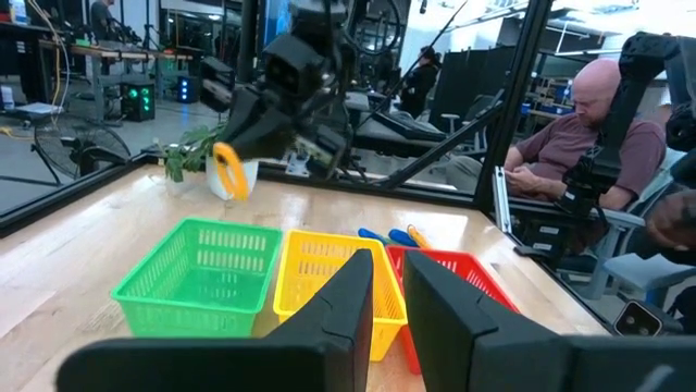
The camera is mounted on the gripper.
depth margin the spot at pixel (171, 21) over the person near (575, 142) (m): 2.25
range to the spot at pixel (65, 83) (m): 3.22
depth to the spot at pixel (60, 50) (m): 3.15
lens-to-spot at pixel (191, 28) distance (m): 3.57
